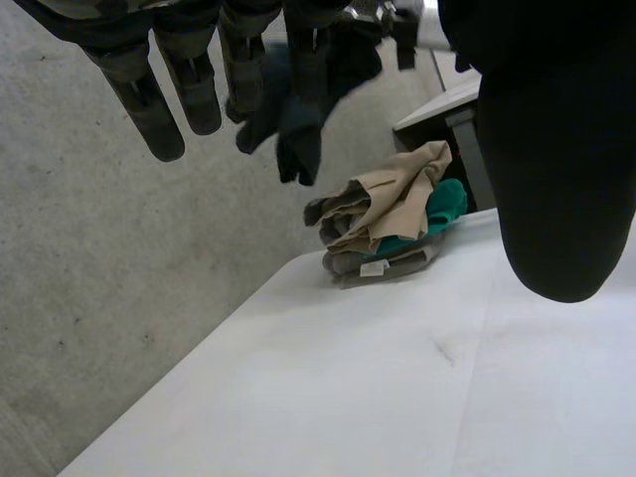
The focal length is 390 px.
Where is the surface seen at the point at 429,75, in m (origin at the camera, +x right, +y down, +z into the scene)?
(0.691, -1.041, 2.420)

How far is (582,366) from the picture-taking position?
33.3 cm

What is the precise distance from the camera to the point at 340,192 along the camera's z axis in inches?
25.39

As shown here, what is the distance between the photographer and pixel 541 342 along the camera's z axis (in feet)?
1.241

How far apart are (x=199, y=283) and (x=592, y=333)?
2.170 ft

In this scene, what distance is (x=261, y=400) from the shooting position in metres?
0.485

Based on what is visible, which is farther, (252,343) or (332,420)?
(252,343)

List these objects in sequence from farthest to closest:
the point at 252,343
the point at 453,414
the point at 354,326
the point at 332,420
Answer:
the point at 252,343
the point at 354,326
the point at 332,420
the point at 453,414

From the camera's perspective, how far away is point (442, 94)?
2.235 metres

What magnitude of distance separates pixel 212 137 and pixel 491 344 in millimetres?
736

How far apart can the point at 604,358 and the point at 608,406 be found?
54 millimetres

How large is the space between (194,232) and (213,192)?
110 millimetres

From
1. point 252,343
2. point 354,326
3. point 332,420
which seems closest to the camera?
point 332,420

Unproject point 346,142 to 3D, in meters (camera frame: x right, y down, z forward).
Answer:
(0.098, -0.355, 1.395)

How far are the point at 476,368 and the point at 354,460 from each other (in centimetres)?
14.8

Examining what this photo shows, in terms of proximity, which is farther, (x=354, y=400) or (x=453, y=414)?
(x=354, y=400)

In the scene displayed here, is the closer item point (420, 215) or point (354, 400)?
point (354, 400)

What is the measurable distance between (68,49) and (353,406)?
741 millimetres

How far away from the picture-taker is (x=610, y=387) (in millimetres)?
305

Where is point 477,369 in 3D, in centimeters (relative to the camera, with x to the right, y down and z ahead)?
(15.6, 12.6, 38.2)

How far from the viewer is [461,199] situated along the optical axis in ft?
2.068

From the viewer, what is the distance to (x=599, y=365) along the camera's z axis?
32.7 centimetres

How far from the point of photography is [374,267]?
0.652m
